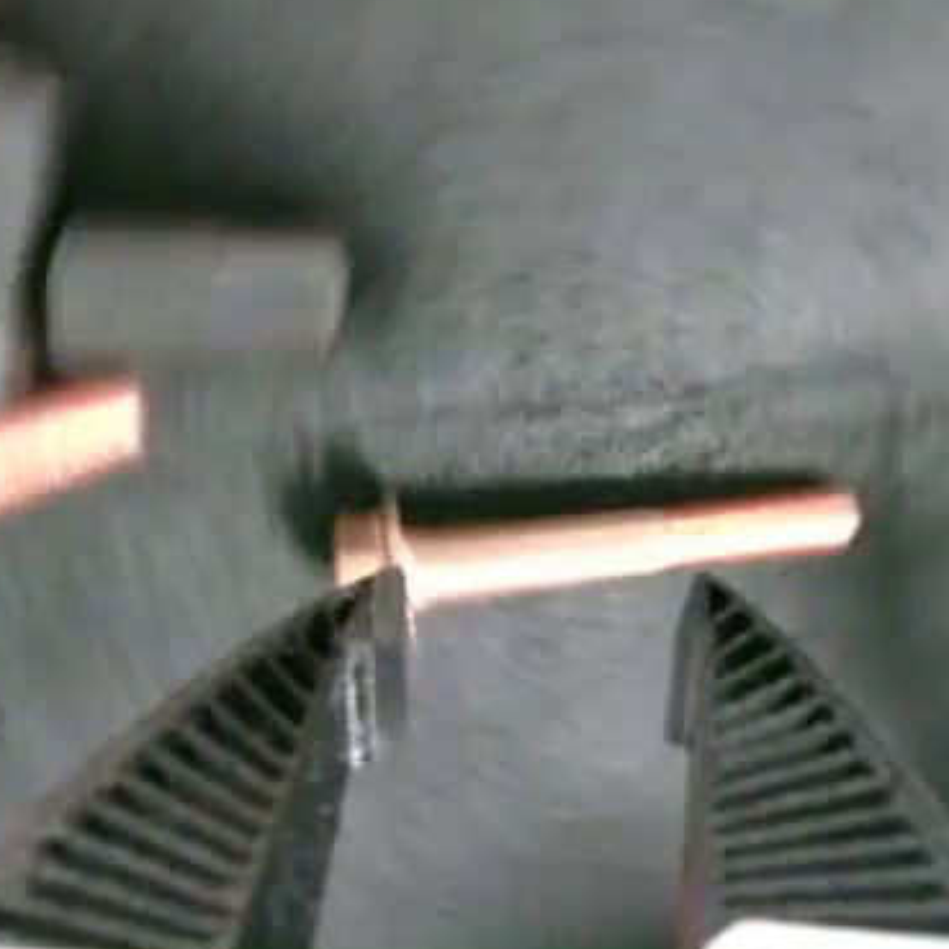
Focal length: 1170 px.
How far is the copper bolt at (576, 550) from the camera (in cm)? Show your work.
Actual size ≈ 7.1 cm
Edges: (335, 558), (844, 543)
Size in pixels = √((844 − 335)² + (558 − 543)²) = 509 px
Depth = focal length × actual size ÷ size in pixels = 1170 × 7.1 ÷ 509 = 16.3 cm
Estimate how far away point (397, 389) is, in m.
0.155
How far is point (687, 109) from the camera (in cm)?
14.2
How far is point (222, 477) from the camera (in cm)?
16.0
